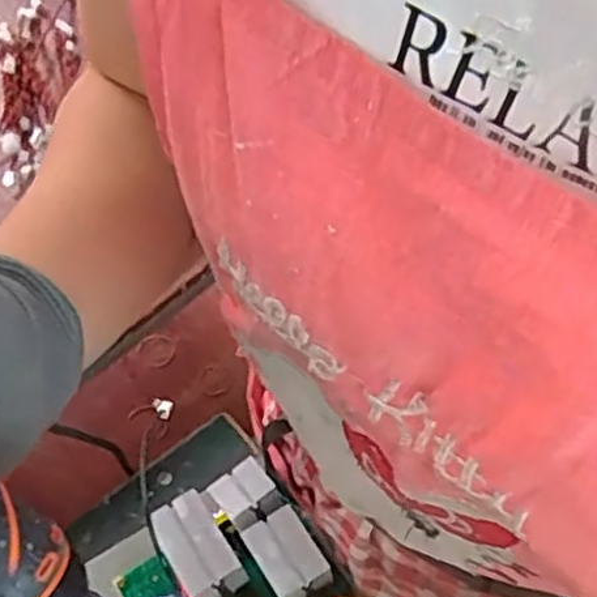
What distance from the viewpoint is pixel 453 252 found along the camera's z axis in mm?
214

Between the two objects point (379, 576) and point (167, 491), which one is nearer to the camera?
point (379, 576)

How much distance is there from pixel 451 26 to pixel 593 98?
1.60 inches

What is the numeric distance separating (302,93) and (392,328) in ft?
0.22

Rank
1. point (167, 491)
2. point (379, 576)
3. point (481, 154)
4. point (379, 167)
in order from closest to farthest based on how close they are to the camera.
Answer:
point (481, 154)
point (379, 167)
point (379, 576)
point (167, 491)

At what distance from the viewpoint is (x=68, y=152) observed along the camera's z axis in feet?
1.19

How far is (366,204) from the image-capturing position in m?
0.23

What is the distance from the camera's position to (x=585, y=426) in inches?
7.74

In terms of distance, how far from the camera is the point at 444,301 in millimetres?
222

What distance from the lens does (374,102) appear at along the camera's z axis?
0.23 m

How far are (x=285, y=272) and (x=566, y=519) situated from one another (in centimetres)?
10.8

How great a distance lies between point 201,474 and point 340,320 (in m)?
0.44

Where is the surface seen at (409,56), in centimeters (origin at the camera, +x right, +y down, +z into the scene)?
(2.9, -6.0, 22.0)

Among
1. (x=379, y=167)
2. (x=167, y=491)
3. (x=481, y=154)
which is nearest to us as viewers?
(x=481, y=154)

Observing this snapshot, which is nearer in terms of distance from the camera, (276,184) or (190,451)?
(276,184)

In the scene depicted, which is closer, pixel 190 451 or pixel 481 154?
pixel 481 154

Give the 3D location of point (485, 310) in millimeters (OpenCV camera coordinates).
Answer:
(48, 3, 212)

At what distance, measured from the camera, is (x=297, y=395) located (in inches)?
12.94

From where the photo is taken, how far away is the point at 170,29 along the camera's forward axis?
26.8cm

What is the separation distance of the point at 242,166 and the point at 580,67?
0.327ft

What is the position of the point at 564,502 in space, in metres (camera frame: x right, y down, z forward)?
(0.070, 0.053, 0.209)

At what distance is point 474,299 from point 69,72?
2.217 feet

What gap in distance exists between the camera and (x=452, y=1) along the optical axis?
0.21 m
